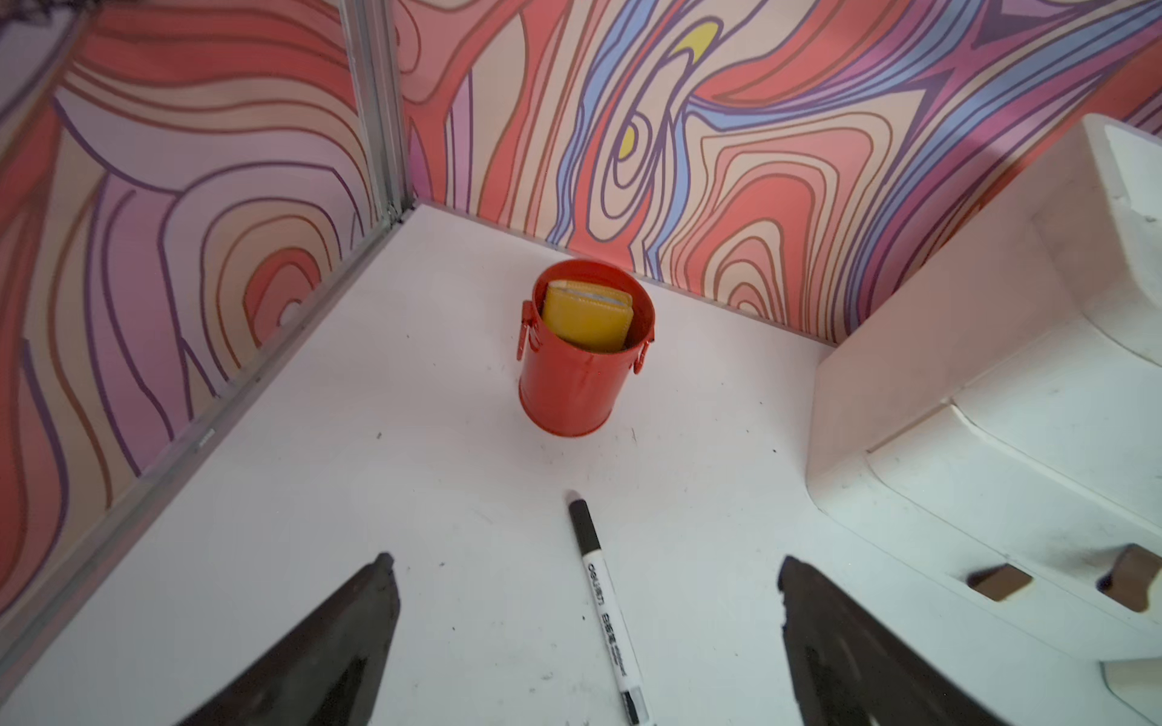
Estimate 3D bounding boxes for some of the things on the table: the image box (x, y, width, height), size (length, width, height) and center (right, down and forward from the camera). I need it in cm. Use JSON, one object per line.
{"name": "red metal bucket", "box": [517, 260, 138, 177], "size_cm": [9.3, 9.0, 9.9], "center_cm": [-0.2, 0.1, 34.5]}

